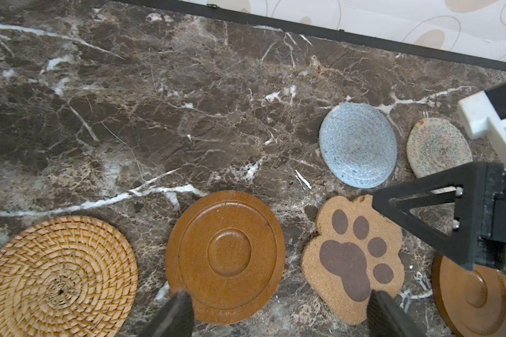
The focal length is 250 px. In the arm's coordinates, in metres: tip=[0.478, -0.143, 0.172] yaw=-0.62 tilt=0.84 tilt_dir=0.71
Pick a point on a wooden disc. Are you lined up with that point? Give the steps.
Wooden disc: at (226, 257)
Spot straight below the gripper: (234, 281)
Offset right in the image ≈ -0.008 m
Offset up in the image ≈ 0.019 m
Image right, in the arm's axes = (cos(yaw), sin(yaw)) = (cos(-0.62), sin(-0.62)) = (0.814, -0.581)
Image up, in the arm's axes = (-sin(yaw), cos(yaw)) = (0.581, 0.814)
Move = offset right × image right + offset up × image up = -0.008 × (0.814, -0.581) + 0.019 × (0.581, 0.814) = (0.005, 0.020) m
Target = tip + move = (0.478, -0.143) + (0.005, 0.020) = (0.483, -0.123) m
Distance to move = √(0.005² + 0.020²) = 0.021 m
Lined up (within 0.02 m)? 0.021 ≥ 0.02, so no
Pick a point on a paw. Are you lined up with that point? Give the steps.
Paw: at (351, 257)
Spot straight below the gripper: (234, 281)
Offset right in the image ≈ 0.122 m
Offset up in the image ≈ 0.018 m
Image right, in the arm's axes = (cos(yaw), sin(yaw)) = (cos(-0.62), sin(-0.62)) = (0.814, -0.581)
Image up, in the arm's axes = (-sin(yaw), cos(yaw)) = (0.581, 0.814)
Move = offset right × image right + offset up × image up = 0.122 × (0.814, -0.581) + 0.018 × (0.581, 0.814) = (0.110, -0.056) m
Target = tip + move = (0.478, -0.143) + (0.110, -0.056) = (0.588, -0.199) m
Distance to move = √(0.110² + (-0.056)²) = 0.123 m
Lined up (within 0.02 m)? 0.123 ≥ 0.02, so no
